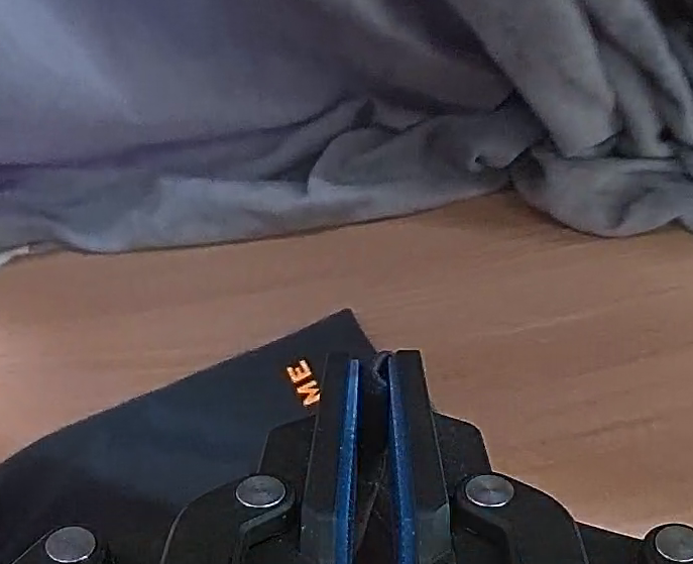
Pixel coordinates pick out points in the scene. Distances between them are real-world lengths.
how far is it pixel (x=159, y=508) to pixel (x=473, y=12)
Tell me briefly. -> Close to 11.1 in.
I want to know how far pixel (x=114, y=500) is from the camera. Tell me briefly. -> Roughly 11.3 in from the viewpoint.
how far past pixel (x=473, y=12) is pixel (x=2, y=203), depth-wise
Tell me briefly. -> Approximately 7.3 in.
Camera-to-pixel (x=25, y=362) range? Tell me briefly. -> The depth is 15.3 in.
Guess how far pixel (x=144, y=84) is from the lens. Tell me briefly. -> Pixel (x=144, y=84) sits about 14.1 in away.
